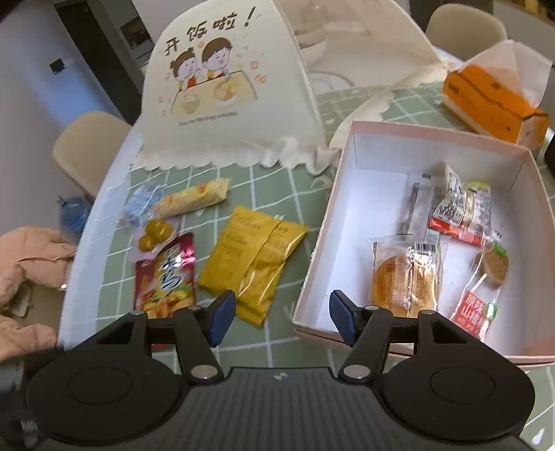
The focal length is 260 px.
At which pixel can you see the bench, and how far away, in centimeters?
(298, 208), 27.5 centimeters

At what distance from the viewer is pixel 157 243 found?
29.2 cm

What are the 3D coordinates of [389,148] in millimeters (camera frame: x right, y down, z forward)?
(113, -89, 242)

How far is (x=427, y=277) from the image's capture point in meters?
0.177

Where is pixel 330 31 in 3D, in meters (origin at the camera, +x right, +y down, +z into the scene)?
(0.139, -0.567, 0.548)

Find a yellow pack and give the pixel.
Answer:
(253, 257)

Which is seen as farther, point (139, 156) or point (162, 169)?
point (139, 156)

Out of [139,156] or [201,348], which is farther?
[139,156]

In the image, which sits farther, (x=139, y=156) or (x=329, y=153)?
(x=139, y=156)

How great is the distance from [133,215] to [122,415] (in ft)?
1.191

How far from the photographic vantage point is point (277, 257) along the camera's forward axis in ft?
0.763

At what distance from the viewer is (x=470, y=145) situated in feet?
0.619

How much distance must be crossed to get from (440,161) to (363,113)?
14.2 cm

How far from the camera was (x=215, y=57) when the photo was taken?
0.305 meters

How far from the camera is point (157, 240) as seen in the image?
291 millimetres

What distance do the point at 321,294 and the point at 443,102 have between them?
13.78 inches

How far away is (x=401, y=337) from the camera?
0.266 feet

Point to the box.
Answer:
[350, 194]

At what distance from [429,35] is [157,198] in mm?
1127

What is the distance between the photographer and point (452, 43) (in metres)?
0.603
